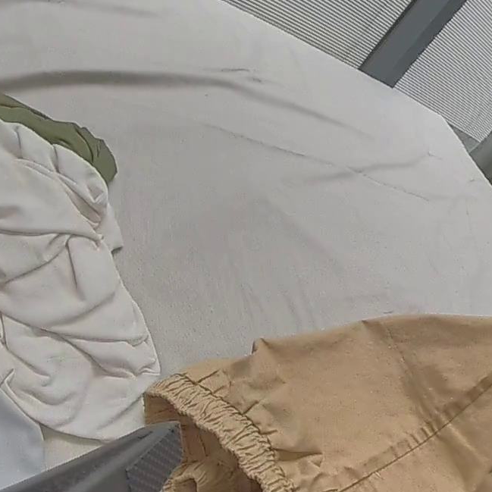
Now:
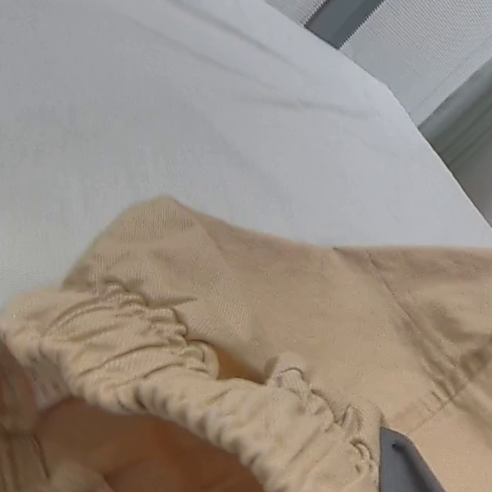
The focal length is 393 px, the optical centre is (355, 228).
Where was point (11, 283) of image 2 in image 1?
[177, 349]
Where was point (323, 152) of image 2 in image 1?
[372, 214]
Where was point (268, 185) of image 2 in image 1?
[327, 257]
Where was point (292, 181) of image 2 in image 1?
[345, 249]
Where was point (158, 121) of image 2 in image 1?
[248, 220]
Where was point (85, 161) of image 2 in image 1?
[205, 263]
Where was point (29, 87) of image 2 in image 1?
[162, 212]
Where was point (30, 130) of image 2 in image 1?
[169, 246]
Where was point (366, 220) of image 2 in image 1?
[405, 272]
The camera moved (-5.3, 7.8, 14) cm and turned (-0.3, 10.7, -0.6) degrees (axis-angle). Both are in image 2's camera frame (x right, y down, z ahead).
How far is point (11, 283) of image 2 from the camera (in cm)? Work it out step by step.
Same point in image 1: (177, 349)
Lens distortion: too large to triangulate
Depth by eye ≈ 15.1 cm
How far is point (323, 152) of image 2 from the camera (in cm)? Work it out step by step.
Same point in image 1: (372, 214)
Lens distortion: small
Corrected for the turn = (372, 214) rotated by (0.3, -10.7, 0.6) degrees = (298, 212)
Parallax in y = 212 - 152 = 60 px
Pixels from centre = 212 - 228 = -16 px
Depth = (focal length * move down - pixels from centre * move ahead) / parallax = (393 * 7.8 - (-16) * 14) / 60 = (3065.4 - (-224)) / 60 = 3289.4 / 60 = 54.8 cm
